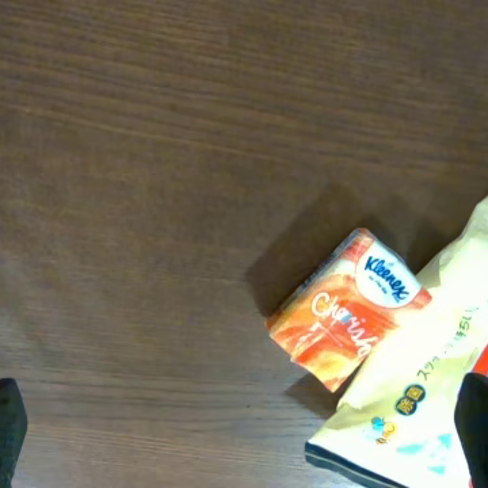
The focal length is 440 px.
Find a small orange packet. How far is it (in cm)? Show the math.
Location: (334, 319)
Endpoints: (295, 363), (399, 259)
Span in the image = √((399 - 295)² + (363 - 259)²) = 147 px
Actual span ≈ 7.6 cm
Depth = focal length · actual span / span in the image = 440 · 7.6 / 147 = 22.7 cm
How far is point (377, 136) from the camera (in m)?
0.240
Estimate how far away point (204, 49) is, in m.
0.227
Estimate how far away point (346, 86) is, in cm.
23.4
